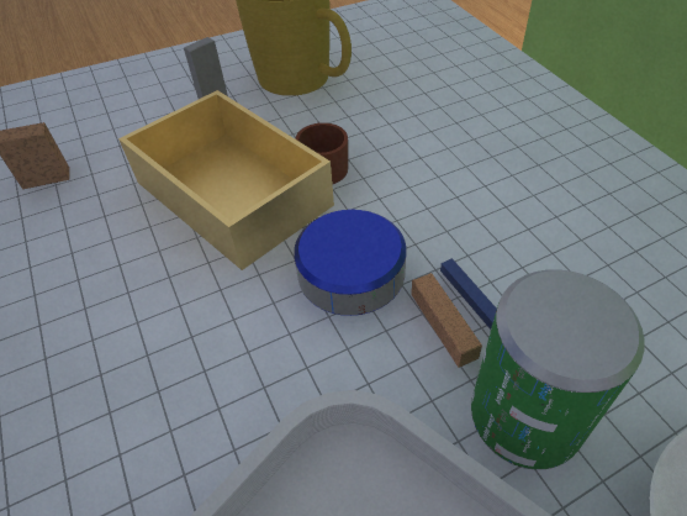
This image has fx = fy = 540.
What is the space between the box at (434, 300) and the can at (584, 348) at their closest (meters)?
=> 0.013
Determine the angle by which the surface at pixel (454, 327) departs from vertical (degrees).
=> 89
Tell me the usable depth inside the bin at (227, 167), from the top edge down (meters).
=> 0.045
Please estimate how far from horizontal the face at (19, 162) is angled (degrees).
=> 90
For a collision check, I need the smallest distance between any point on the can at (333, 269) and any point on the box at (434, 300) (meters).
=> 0.009
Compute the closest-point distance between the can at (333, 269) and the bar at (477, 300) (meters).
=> 0.028
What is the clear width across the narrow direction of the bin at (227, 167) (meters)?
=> 0.093
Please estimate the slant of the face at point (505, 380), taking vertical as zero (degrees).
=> 0
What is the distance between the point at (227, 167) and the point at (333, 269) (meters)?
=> 0.188
